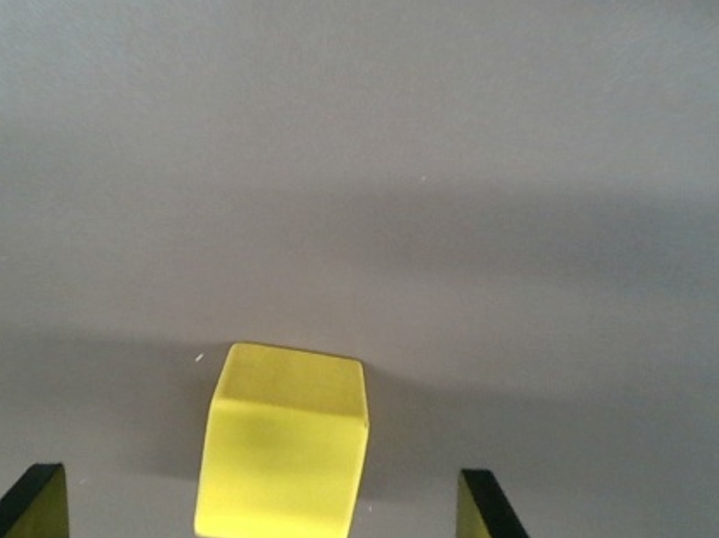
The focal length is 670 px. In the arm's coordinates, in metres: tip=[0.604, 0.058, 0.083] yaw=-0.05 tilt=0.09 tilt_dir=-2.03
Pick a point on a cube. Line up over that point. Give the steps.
Cube: pixel (284, 446)
Spot straight below the gripper: (280, 410)
Offset right in the picture ≈ 0.002 m
Offset up in the picture ≈ -0.011 m
Picture right, in the arm's axes = (cos(yaw), sin(yaw)) = (cos(-0.05), sin(-0.05)) = (0.999, -0.050)
Picture up, in the arm's axes = (-sin(yaw), cos(yaw)) = (0.050, 0.999)
Move = offset right × picture right + offset up × picture up = 0.002 × (0.999, -0.050) + (-0.011) × (0.050, 0.999) = (0.001, -0.011) m
New position = tip + move = (0.604, 0.058) + (0.001, -0.011) = (0.605, 0.047) m
Length of the move = √(0.001² + (-0.011)²) = 0.011 m
Lined up before the move (within 0.02 m)? 0.011 < 0.02, so yes
